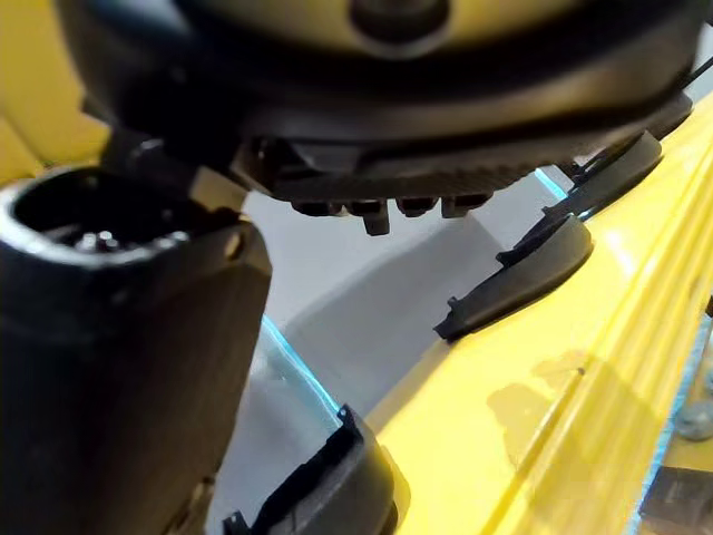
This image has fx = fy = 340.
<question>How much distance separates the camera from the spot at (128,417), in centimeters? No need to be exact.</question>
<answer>Around 5 cm.</answer>
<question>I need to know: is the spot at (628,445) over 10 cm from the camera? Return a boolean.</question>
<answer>True</answer>
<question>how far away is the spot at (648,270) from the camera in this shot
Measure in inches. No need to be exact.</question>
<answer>Around 9 in.</answer>
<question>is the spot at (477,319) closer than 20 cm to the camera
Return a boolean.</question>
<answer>False</answer>
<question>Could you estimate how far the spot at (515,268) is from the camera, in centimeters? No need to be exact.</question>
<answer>Around 36 cm.</answer>
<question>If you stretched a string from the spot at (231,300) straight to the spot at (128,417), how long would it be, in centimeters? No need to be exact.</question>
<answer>Around 2 cm.</answer>
